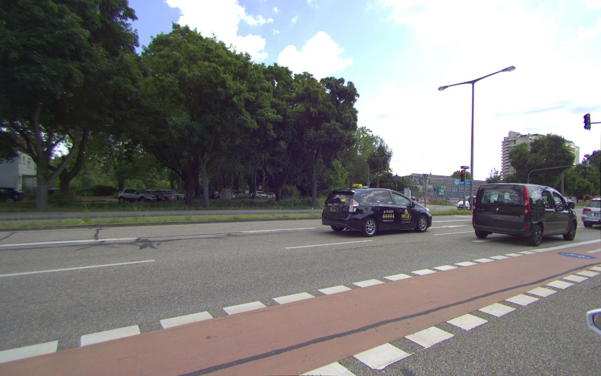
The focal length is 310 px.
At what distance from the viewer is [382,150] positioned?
1318 inches

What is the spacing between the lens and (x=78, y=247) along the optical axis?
6.97 meters

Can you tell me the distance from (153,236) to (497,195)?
1144 centimetres

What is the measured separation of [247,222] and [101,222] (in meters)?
5.08

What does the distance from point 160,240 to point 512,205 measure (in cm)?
1000

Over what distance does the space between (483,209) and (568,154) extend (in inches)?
2138

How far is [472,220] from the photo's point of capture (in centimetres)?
1007

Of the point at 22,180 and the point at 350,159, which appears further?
the point at 350,159

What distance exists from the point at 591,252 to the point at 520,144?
5511 cm

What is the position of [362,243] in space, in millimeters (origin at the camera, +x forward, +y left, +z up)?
(8284, -1613, -1382)

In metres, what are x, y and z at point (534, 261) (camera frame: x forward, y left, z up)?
(6.60, -4.97, -1.46)

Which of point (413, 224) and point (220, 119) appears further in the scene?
point (220, 119)

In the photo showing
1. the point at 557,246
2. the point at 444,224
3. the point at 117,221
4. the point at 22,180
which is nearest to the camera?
the point at 557,246

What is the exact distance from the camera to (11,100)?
16243 mm

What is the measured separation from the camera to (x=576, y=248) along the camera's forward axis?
27.5 ft

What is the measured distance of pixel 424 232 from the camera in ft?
35.7

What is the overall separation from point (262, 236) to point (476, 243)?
613 centimetres

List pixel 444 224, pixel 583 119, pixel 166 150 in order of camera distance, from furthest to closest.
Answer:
pixel 166 150, pixel 583 119, pixel 444 224

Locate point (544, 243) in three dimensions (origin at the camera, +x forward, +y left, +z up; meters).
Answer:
(9.08, -7.12, -1.52)

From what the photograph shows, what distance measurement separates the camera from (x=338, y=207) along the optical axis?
986 cm

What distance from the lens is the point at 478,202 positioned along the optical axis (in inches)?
389

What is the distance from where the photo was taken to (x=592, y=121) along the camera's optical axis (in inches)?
701

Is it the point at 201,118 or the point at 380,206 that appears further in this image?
the point at 201,118
